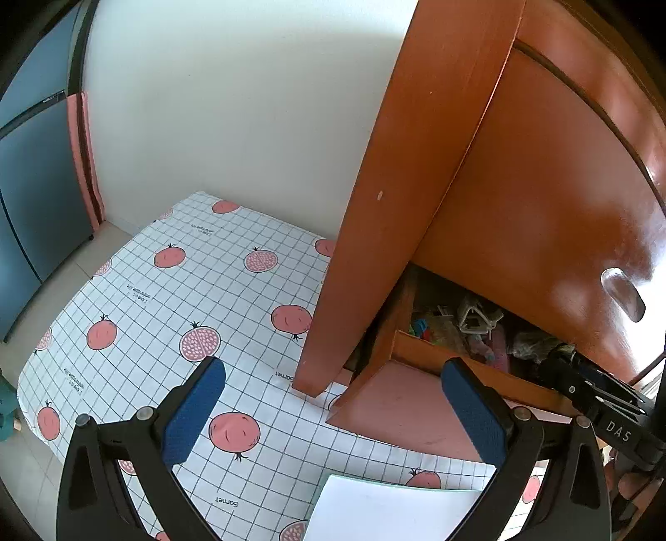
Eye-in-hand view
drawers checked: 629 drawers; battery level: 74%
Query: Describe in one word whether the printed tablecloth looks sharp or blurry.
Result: Sharp
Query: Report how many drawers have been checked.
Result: 629 drawers
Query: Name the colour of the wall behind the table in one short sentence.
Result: The wall is white.
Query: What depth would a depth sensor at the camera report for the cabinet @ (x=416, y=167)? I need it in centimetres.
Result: 11.7 cm.
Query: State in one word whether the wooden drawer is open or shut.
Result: Open
